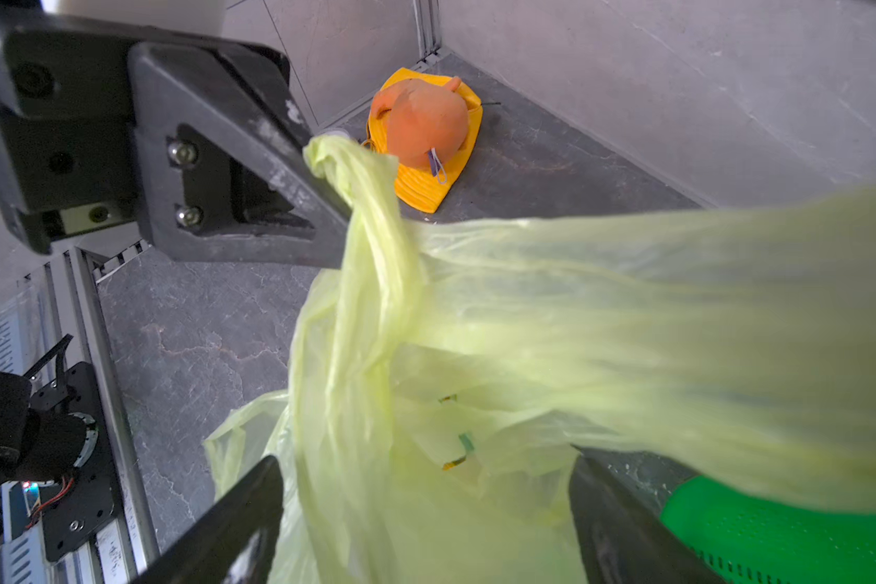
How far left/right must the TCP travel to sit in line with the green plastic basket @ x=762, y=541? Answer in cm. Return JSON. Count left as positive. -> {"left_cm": -24.7}
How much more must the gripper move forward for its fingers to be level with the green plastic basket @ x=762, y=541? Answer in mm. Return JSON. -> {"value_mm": 91}
